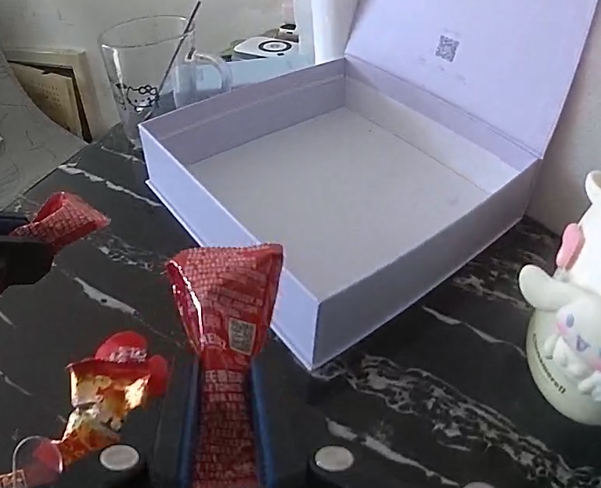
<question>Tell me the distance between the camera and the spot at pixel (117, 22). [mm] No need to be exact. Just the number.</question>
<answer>787</answer>
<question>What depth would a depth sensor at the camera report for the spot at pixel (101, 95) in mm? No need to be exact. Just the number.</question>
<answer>931</answer>
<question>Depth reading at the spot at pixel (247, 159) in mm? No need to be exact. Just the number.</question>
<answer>408</answer>
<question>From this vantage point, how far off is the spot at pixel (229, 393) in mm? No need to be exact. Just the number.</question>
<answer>118</answer>
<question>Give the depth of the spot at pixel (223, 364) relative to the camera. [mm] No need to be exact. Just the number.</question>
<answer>123</answer>
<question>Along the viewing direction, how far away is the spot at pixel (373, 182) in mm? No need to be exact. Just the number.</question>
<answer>387</answer>
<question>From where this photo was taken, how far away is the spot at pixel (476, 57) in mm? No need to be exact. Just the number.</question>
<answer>346</answer>
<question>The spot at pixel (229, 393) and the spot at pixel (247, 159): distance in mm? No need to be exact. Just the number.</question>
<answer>311</answer>
